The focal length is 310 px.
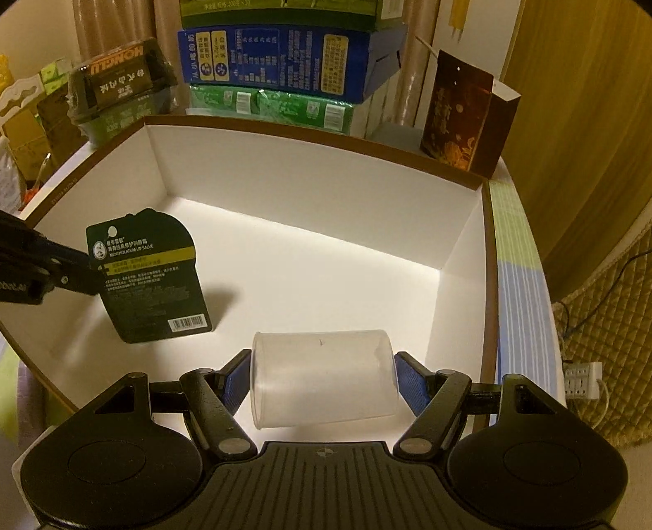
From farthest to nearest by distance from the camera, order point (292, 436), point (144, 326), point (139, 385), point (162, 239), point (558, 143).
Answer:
point (558, 143), point (144, 326), point (162, 239), point (292, 436), point (139, 385)

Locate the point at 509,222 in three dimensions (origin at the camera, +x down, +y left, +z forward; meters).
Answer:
(-0.059, -0.244, 0.358)

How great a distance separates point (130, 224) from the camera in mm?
188

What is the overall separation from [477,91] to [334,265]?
0.885 ft

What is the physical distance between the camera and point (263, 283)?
277 mm

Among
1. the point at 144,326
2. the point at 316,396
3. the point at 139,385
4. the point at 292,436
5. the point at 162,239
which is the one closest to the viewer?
the point at 139,385

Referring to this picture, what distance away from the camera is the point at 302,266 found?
0.954 feet

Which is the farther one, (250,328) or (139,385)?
(250,328)

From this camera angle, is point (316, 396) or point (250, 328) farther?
point (250, 328)

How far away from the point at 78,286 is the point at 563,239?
879 mm

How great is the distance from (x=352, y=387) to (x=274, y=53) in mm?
363

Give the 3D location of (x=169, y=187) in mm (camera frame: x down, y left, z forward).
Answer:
(-97, 191, 336)

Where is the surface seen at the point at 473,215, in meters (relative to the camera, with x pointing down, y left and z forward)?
(-0.040, -0.116, 0.221)

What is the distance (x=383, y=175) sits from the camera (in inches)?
9.37

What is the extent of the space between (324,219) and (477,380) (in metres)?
0.21

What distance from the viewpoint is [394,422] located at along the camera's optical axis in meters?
0.20

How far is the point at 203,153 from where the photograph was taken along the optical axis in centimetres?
28.2

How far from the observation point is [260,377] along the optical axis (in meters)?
0.12

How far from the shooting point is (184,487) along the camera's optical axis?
40 millimetres

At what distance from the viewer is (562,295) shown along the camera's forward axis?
0.71 meters

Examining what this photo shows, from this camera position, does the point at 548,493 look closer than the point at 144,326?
Yes

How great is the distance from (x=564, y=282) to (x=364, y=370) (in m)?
0.88

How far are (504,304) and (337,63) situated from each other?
0.31 metres
